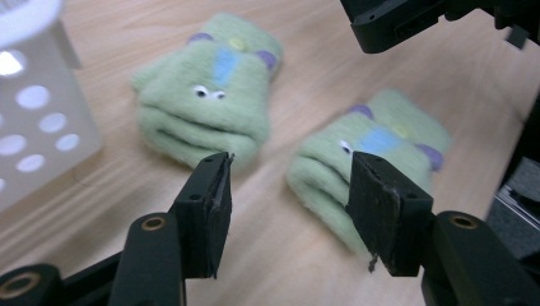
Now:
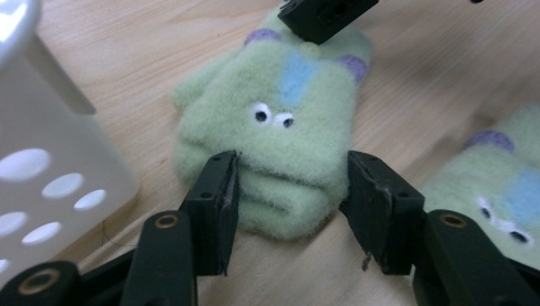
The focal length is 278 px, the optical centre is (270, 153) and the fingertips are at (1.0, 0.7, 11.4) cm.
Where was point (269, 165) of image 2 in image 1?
[210, 119]
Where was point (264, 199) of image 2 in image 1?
[208, 144]
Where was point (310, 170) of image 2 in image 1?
[239, 122]
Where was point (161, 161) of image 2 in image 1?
[120, 127]
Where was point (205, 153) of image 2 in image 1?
[161, 112]
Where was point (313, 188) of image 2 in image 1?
[243, 134]
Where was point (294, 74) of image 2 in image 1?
[223, 64]
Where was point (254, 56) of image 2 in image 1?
[193, 52]
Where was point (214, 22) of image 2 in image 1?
[162, 29]
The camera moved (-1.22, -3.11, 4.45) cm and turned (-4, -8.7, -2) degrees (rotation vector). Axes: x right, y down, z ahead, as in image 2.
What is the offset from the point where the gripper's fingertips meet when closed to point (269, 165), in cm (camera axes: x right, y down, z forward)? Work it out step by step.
In image 1: (210, 119)
Lens distortion: small
Without the rotation = (210, 119) rotated by (4, 8.7, 2) degrees = (254, 99)
Disparity in y = 99 - 165 = -66 px
Pixels from centre = 99 - 153 = -54 px
Depth = (focal length * move down - pixels from centre * move ahead) / disparity = (278 * (-3.11) - (-54) * 4.45) / (-66) = (-864.58 - (-240.3)) / (-66) = -624.28 / (-66) = 9.5 cm
Right of the camera = (x - centre x) * depth / focal length = (269 - 270) * 9.5 / 278 = 0.0 cm
Down from the camera = (y - centre y) * depth / focal length = (165 - 153) * 9.5 / 278 = 0.4 cm
Offset = (right, down, depth) - fingertips = (0.0, 0.4, 9.5) - (1.0, 0.7, 11.4) = (-1.0, -0.3, -1.9) cm
Between the fingers? yes
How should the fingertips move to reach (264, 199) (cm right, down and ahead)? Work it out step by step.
In image 1: (208, 144)
Lens distortion: small
Without the rotation = (208, 144) rotated by (4, 8.7, 2) degrees = (252, 123)
Disparity in y = 123 - 199 = -76 px
Pixels from centre = 123 - 153 = -30 px
Depth = (focal length * move down - pixels from centre * move ahead) / disparity = (278 * (-3.11) - (-30) * 4.45) / (-76) = (-864.58 - (-133.5)) / (-76) = -731.08 / (-76) = 9.6 cm
Right of the camera = (x - centre x) * depth / focal length = (264 - 270) * 9.6 / 278 = -0.2 cm
Down from the camera = (y - centre y) * depth / focal length = (199 - 153) * 9.6 / 278 = 1.6 cm
Offset = (right, down, depth) - fingertips = (-0.2, 1.6, 9.6) - (1.0, 0.7, 11.4) = (-1.2, 0.9, -1.8) cm
Between the fingers? yes
